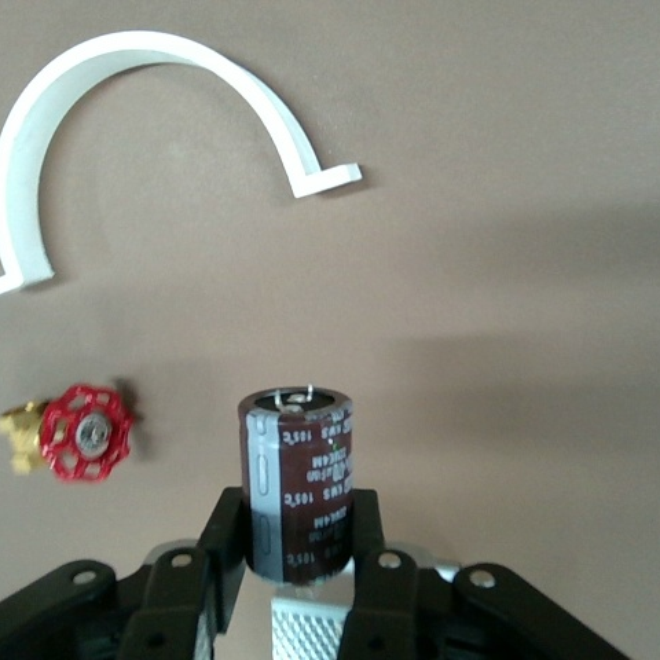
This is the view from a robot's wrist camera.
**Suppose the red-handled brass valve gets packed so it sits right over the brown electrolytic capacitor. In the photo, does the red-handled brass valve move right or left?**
Right.

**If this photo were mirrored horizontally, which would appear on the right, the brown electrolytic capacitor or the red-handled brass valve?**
The red-handled brass valve.

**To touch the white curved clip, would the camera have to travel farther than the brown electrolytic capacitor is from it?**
Yes.

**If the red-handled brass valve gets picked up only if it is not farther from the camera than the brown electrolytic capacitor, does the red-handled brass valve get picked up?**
No.

